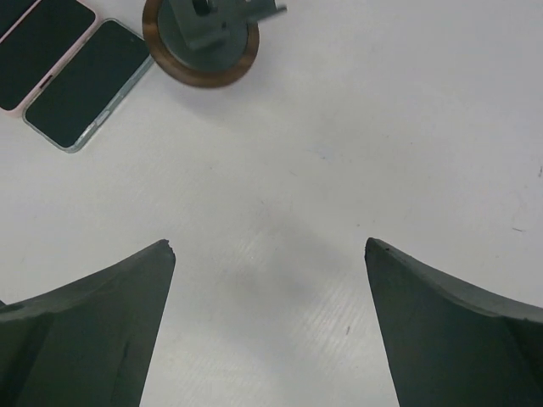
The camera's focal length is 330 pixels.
Input: Please estimate the fingertips' distance from the pink case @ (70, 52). No need to be exact.
Output: 360 mm
Input: Which way, and how far, should the hand shift sideways to be centered on the phone stand @ (202, 41)? No need to be exact.
Output: 51 mm to the left
Input: How far does the hand have to reach forward to get level with the phone stand @ (202, 41)? No need to be exact.
Output: 170 mm
Input: Does the brown disc sit on the left-hand side of the gripper in this picture? Answer yes or no.
Output: Yes
Input: Ignoring left-right and up-down, how far ahead of the fingers along the gripper's pointing direction is the brown disc? No need to be exact.
Output: 164 mm
